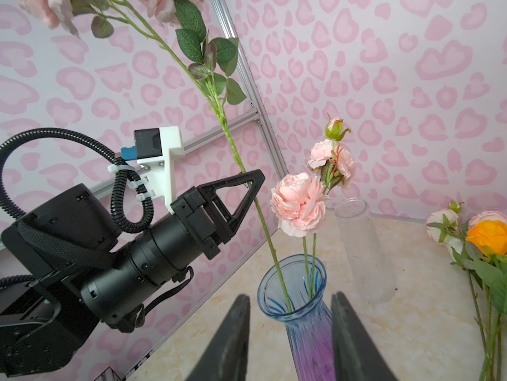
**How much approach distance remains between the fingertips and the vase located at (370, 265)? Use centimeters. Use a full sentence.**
Along the gripper's pointing direction, the vase located at (370, 265) lies ahead of the fingertips by 27.6 centimetres.

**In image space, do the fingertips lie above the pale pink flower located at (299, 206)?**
No.

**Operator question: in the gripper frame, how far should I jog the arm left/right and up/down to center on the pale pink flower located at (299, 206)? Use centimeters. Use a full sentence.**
To center the pale pink flower located at (299, 206) on the tool axis, the gripper moves 1.5 centimetres right and 7.4 centimetres down.

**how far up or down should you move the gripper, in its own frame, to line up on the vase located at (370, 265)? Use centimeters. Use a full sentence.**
For the arm to point straight at the vase located at (370, 265), its up/down shift in gripper coordinates is 28.1 centimetres down.

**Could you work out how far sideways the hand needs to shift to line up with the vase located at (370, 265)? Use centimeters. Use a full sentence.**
The sideways correction needed to align the end effector with the vase located at (370, 265) is 16.4 centimetres right.

